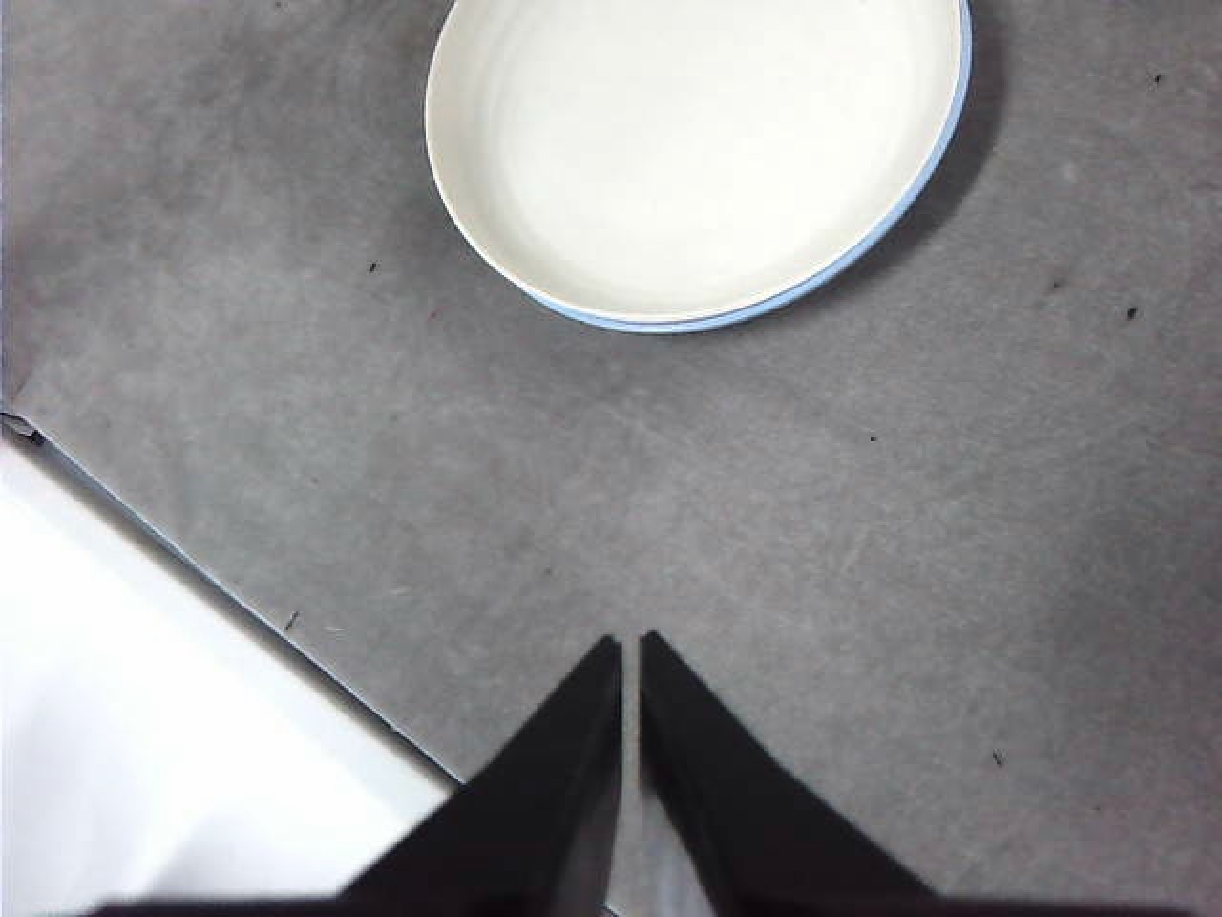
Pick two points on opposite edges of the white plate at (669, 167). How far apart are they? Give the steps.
Physical span ≈ 19.0 cm
Edge pixels: (432, 165), (934, 165)
Apparent span = 934 - 432 = 502 px
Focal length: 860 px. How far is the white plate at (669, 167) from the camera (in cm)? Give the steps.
Distance from the camera = focal length × physical span / apparent span = 860 × 19.0 / 502 = 32.5 cm
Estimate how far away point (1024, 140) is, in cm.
30.5
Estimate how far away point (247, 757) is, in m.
0.344
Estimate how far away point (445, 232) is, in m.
0.382
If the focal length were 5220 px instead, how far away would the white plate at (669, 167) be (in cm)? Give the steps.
Distance from the camera = focal length × physical span / apparent span = 5220 × 19.0 / 502 = 197.6 cm
